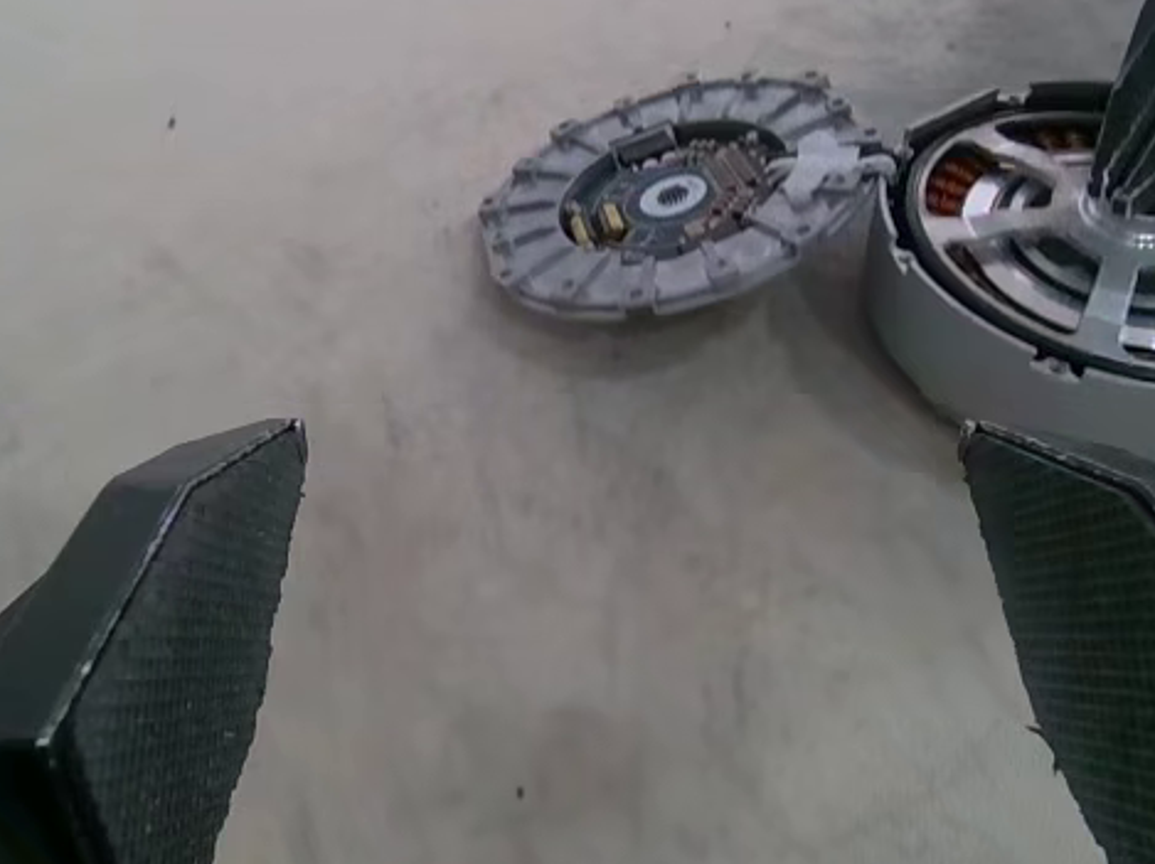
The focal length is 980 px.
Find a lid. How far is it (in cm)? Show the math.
Pixel: (671, 203)
Edge pixels: (489, 257), (874, 137)
Size in pixels = √((874 − 489)² + (257 − 137)²) = 403 px
True size ≈ 8.8 cm
Depth = focal length × true size / size in pixels = 980 × 8.8 / 403 = 21.4 cm
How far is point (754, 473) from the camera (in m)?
0.194
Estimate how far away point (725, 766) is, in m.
0.155
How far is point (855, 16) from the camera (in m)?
0.309
